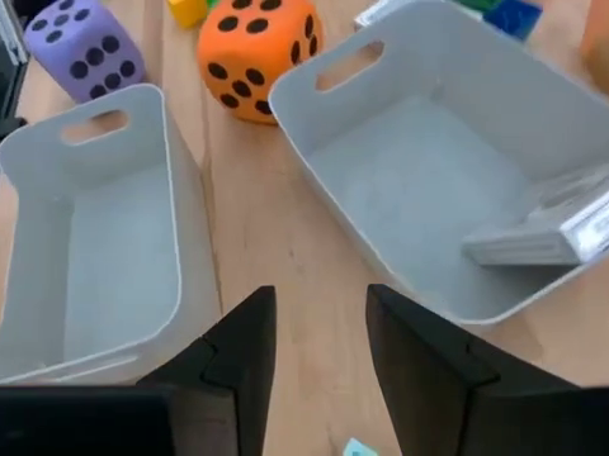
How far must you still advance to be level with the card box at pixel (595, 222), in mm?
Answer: I'd say 64 millimetres.
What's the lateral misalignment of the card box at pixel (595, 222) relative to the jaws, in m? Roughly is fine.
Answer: Best guess: 0.12 metres to the right.
